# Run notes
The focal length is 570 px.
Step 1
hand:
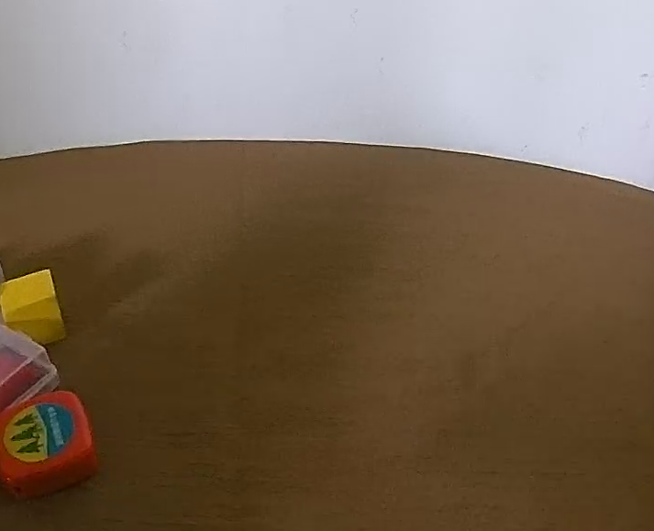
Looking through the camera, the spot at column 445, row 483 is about 0.224 meters away.
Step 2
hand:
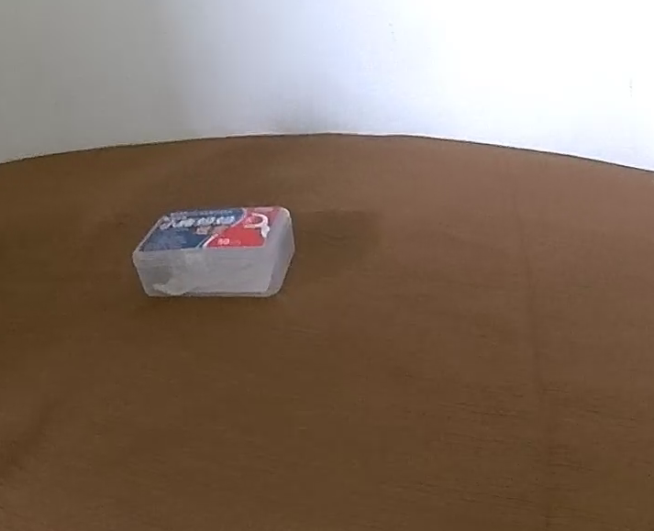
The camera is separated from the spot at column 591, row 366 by 0.254 meters.
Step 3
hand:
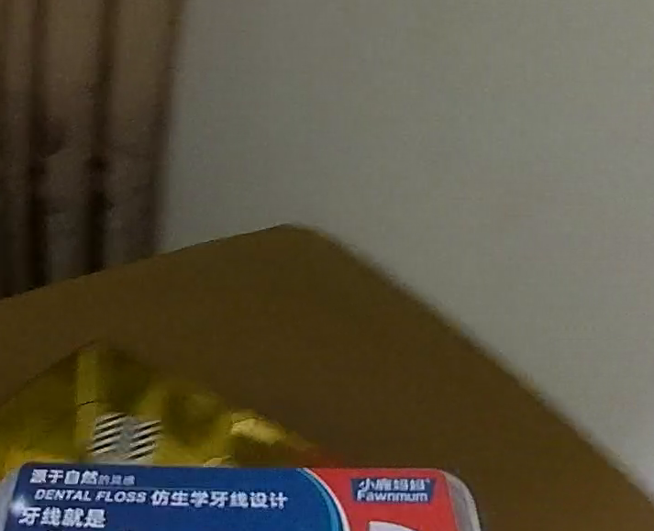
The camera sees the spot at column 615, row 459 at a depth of 0.393 meters.
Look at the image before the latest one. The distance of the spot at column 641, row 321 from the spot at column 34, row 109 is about 0.681 meters.
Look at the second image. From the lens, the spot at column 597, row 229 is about 0.367 meters away.
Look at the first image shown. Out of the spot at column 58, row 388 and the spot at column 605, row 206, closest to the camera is the spot at column 58, row 388.
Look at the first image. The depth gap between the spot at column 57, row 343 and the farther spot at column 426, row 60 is 0.295 meters.
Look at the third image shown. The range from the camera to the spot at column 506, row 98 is 0.423 meters.
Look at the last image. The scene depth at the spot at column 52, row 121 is 0.658 meters.
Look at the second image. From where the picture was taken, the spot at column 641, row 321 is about 0.281 meters away.
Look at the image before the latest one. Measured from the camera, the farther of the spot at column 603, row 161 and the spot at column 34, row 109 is the spot at column 34, row 109.
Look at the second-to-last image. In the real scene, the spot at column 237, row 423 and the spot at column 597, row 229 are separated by 0.282 meters, point to point.
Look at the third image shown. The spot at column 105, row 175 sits 0.732 meters from the camera.
